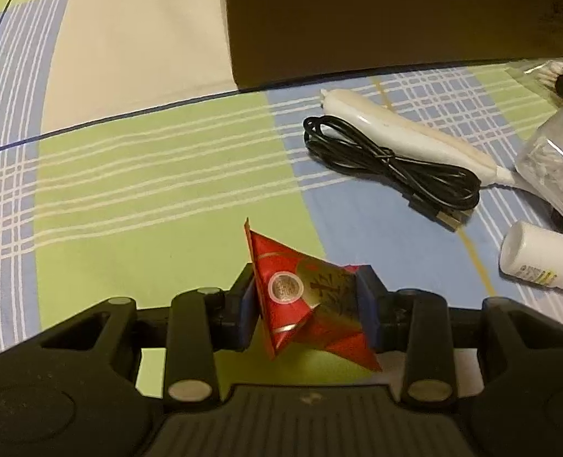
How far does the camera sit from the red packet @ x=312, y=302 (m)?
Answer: around 0.13 metres
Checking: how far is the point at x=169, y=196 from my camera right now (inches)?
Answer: around 8 inches
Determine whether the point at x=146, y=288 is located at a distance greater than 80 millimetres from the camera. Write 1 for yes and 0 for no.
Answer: 1
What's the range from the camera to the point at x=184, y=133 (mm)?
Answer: around 224 millimetres
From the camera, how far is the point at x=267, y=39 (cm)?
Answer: around 20 centimetres
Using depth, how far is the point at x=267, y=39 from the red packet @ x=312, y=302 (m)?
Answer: around 0.15 metres
